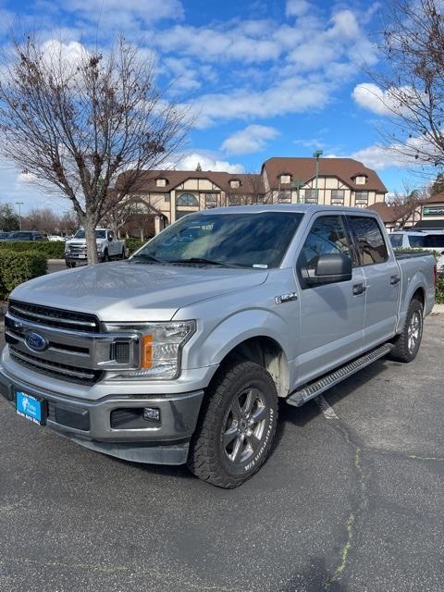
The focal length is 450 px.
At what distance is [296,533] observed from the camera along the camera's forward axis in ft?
8.40

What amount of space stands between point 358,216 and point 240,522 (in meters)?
3.27

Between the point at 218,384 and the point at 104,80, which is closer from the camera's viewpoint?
the point at 218,384

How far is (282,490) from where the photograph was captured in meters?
2.99

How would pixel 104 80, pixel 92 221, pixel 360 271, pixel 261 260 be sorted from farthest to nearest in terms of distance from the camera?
pixel 92 221 > pixel 104 80 > pixel 360 271 > pixel 261 260

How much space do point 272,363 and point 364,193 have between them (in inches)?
2524

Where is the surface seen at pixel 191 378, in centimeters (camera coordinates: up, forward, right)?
(-47, 254, -17)

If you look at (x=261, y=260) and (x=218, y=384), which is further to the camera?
(x=261, y=260)

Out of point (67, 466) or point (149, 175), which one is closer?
point (67, 466)

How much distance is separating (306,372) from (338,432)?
0.68 m

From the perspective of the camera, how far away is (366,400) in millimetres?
4605

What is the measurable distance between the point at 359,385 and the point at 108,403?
3.40 metres

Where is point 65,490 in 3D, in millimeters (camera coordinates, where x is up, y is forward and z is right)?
(-1280, 2973, -1031)

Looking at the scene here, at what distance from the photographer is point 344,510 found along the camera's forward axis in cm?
278

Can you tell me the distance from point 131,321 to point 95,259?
931 centimetres

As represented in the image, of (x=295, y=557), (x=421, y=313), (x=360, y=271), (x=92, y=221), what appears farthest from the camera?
(x=92, y=221)

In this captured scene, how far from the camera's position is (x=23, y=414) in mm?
2920

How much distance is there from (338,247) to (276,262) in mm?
1012

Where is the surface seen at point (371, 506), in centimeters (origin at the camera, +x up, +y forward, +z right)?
(-131, 282, 93)

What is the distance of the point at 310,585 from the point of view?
2.20 m

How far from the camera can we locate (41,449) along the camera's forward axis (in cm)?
352

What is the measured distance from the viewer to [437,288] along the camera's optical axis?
34.6 ft

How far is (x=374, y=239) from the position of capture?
4953mm
